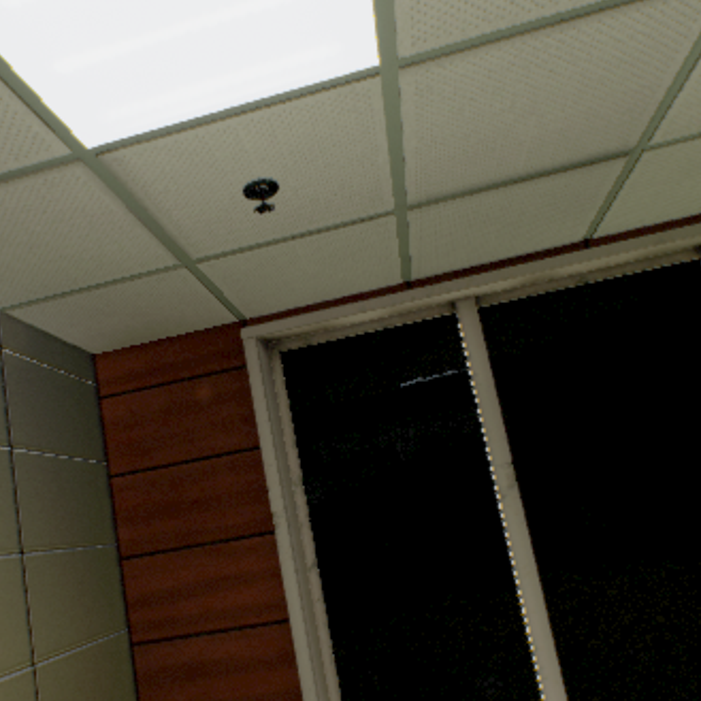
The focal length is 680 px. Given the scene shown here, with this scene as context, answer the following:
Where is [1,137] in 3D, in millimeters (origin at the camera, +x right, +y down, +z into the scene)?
(-1062, -635, 2043)

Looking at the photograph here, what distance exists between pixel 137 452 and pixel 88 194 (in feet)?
6.61

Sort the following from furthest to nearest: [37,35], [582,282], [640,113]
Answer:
[582,282]
[640,113]
[37,35]

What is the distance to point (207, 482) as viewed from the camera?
3.95 metres

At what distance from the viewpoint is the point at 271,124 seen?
2.30m

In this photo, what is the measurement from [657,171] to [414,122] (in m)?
1.43

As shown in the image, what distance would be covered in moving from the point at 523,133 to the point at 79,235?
176 centimetres

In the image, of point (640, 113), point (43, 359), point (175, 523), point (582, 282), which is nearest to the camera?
point (640, 113)

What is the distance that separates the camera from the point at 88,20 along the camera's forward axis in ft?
5.63

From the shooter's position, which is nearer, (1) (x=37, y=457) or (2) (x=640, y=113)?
(2) (x=640, y=113)

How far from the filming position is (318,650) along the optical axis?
3.77 meters

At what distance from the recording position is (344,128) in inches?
95.4

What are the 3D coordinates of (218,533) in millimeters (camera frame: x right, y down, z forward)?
(-788, 1089, 3868)

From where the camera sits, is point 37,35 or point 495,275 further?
point 495,275

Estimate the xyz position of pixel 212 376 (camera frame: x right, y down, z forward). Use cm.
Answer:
(-86, 17, 409)

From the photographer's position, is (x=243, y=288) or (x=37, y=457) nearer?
(x=37, y=457)

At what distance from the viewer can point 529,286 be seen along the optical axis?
4.18 m

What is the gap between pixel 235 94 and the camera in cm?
212

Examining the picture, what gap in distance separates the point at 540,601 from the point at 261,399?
1.93m

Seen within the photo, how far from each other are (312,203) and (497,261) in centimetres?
155

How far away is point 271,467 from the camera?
12.8 ft

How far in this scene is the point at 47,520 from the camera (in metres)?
3.23

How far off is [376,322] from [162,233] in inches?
66.2
